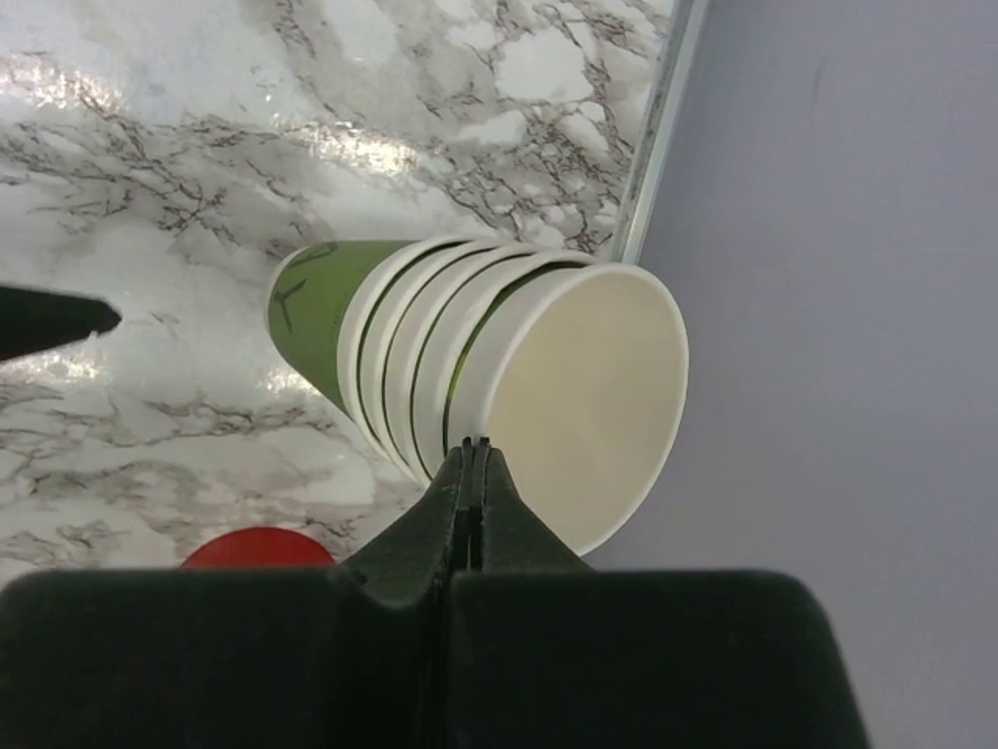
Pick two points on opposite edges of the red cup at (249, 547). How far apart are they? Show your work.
Actual size ≈ 7.2 cm
Edges: (201, 547), (323, 547)
Apparent size = 323 − 201 = 122 px
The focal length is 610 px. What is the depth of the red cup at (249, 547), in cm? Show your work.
Distance from the camera = focal length × actual size / apparent size = 610 × 7.2 / 122 = 36.0 cm
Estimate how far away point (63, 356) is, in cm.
31.6
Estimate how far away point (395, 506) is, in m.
0.405
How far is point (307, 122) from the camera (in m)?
0.318
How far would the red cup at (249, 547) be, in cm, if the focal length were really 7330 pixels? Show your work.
Distance from the camera = focal length × actual size / apparent size = 7330 × 7.2 / 122 = 432.6 cm
